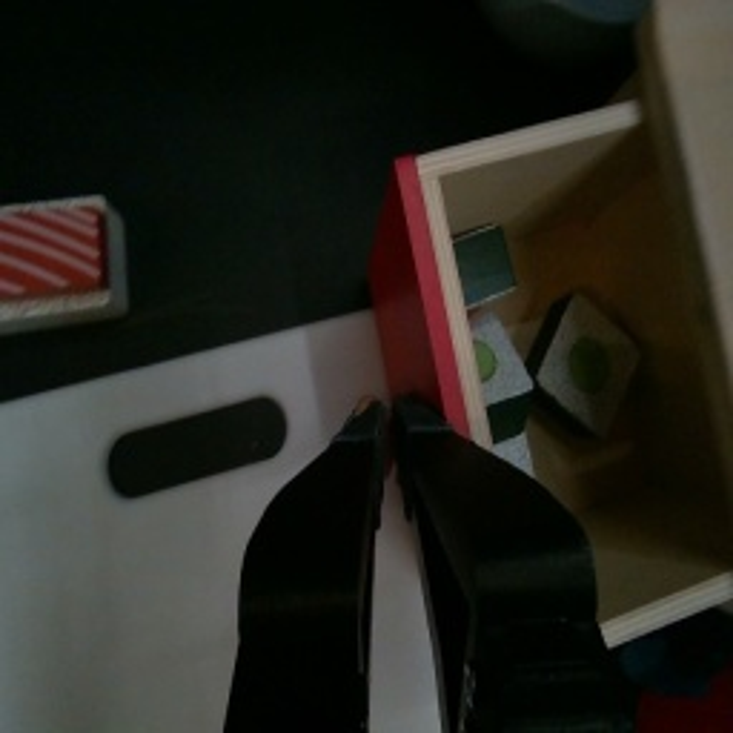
Please tell me the depth of the surface at (95, 350) as seen from the camera. Give it in mm. A rough figure will do. Answer in JSON. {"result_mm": 196}
Which one is more distant from the lens: the surface at (542, 367) or the surface at (522, 545)? Answer in JSON. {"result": "surface at (542, 367)"}
Where along the depth axis is the surface at (599, 333), counting from the camera? Give it in mm. A rough figure will do. Answer in JSON. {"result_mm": 189}
quick q: the surface at (55, 216) farther from cam than the surface at (30, 130)? Answer in JSON. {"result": false}
